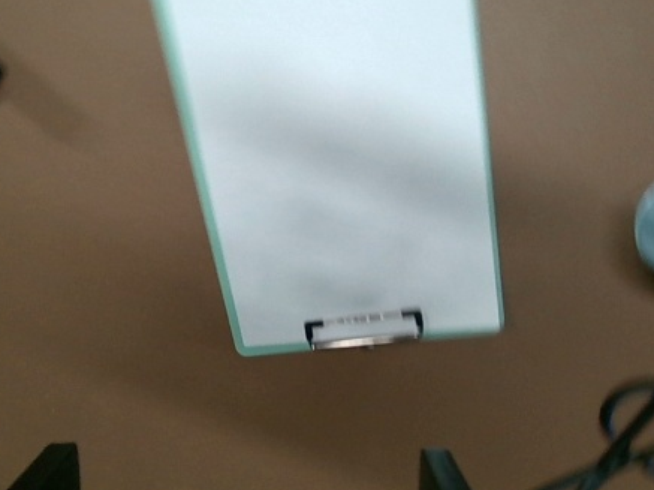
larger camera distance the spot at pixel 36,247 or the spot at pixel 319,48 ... the spot at pixel 36,247
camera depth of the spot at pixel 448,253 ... 451 mm
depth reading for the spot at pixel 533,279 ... 453 mm
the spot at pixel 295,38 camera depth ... 417 mm
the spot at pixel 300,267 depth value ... 467 mm
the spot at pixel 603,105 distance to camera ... 412 mm
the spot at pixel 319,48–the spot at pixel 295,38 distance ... 19 mm
